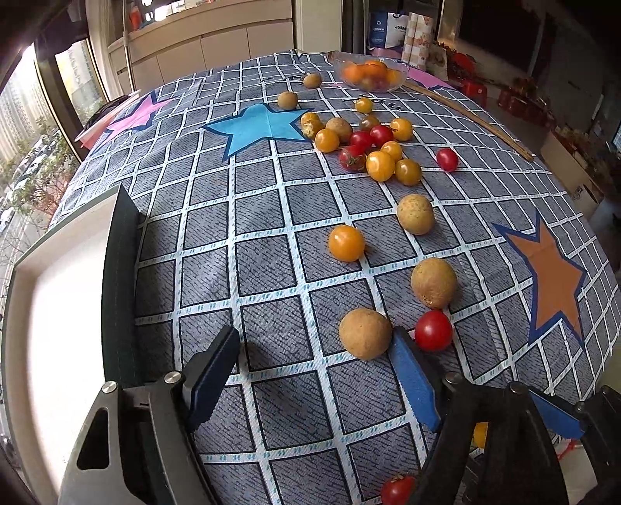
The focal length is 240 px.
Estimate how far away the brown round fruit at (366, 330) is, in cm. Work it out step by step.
True size ≈ 2.3 cm
Edge pixels: (351, 354), (378, 312)
Size in pixels = √((378 − 351)² + (354 − 312)²) = 50 px
Depth = focal length × true size ÷ size in pixels = 240 × 2.3 ÷ 50 = 11.0 cm
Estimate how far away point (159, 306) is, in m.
0.127
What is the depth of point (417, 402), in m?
0.073
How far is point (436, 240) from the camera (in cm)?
15.0
